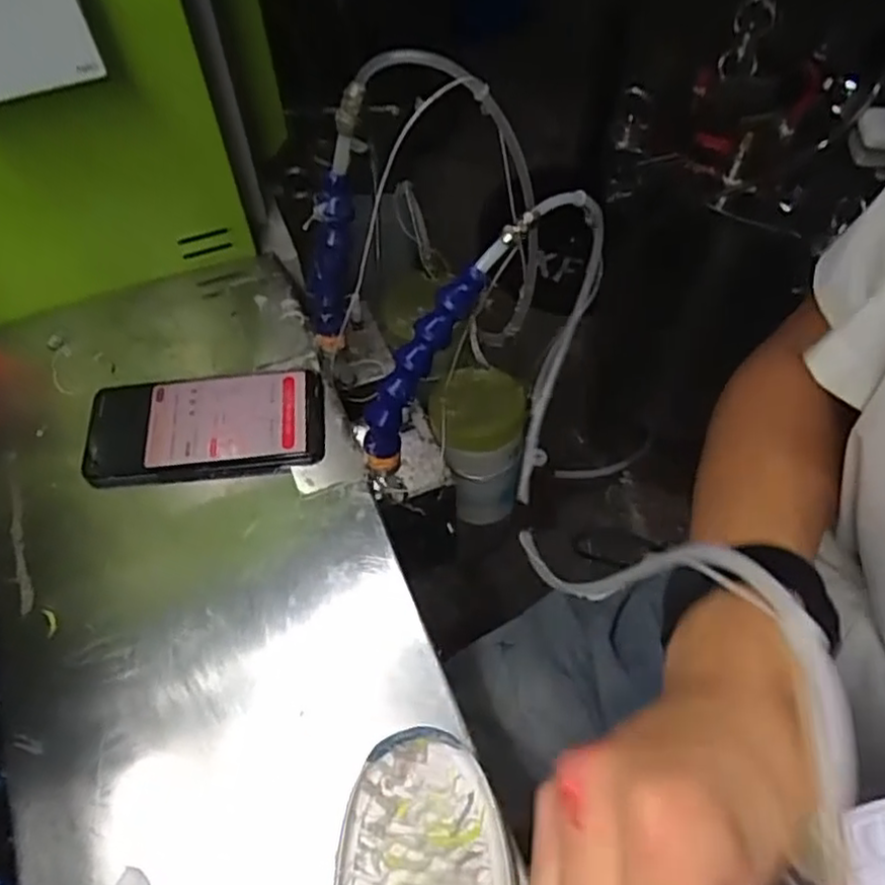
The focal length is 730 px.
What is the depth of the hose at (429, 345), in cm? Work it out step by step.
Edge pixels: (508, 225), (375, 472)
Real span: about 17.3 cm
Apparent span = sqrt((508 - 375)^2 + (472 - 225)^2) = 281 px
Depth = focal length * real span / apparent span = 730 * 17.3 / 281 = 44.9 cm
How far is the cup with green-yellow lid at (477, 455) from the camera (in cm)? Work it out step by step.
Edge pixels: (477, 366), (477, 525)
Real span: about 13.2 cm
Apparent span = 525 - 366 = 159 px
Depth = focal length * real span / apparent span = 730 * 13.2 / 159 = 60.6 cm
